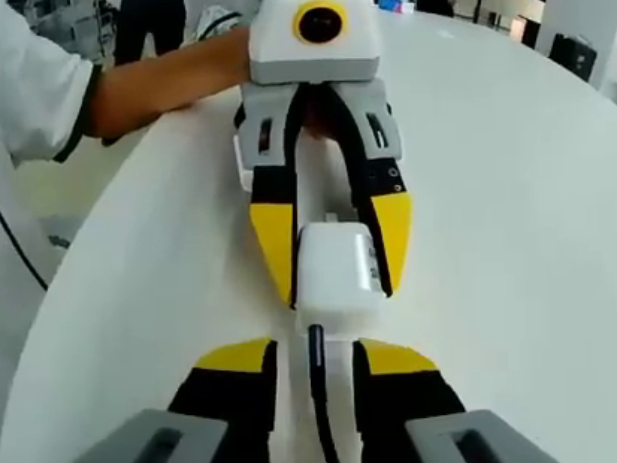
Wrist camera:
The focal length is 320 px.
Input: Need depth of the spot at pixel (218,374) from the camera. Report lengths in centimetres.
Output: around 8.6 cm
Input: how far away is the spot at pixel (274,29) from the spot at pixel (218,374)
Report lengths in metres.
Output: around 0.157 m
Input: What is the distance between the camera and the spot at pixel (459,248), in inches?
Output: around 7.5 in
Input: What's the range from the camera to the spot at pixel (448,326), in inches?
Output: around 6.0 in
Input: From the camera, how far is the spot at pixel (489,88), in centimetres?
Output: around 43.3 cm
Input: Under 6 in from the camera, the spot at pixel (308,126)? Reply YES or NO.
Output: NO
